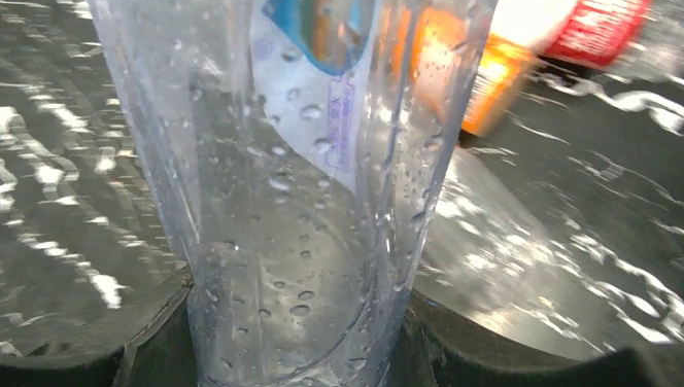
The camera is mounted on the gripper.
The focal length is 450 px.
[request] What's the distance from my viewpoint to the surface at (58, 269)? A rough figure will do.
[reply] 31 centimeters
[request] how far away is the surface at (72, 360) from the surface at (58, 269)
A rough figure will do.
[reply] 31 centimeters
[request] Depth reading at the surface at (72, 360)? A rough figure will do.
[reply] 6 centimeters
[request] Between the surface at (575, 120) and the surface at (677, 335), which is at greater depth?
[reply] the surface at (575, 120)
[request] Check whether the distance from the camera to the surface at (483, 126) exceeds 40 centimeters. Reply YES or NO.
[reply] NO
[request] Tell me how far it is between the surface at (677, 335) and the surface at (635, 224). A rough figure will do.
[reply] 7 centimeters
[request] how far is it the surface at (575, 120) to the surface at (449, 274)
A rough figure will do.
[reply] 15 centimeters
